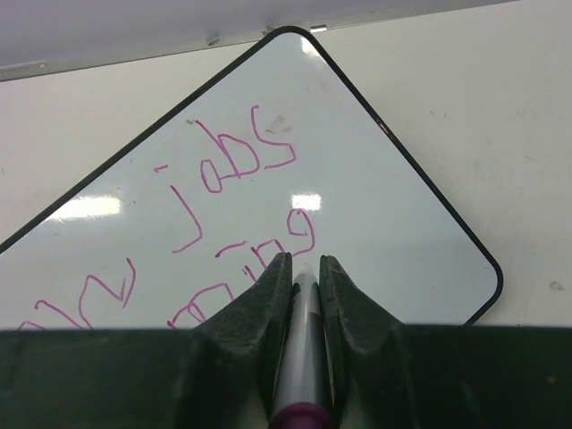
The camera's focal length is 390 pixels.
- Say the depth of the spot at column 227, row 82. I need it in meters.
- The depth is 0.312 m.
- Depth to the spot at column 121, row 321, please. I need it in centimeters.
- It's 30.4 cm away.
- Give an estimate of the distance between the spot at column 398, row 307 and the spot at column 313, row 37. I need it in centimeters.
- roughly 23.4 cm
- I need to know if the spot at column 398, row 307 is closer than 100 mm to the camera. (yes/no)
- no
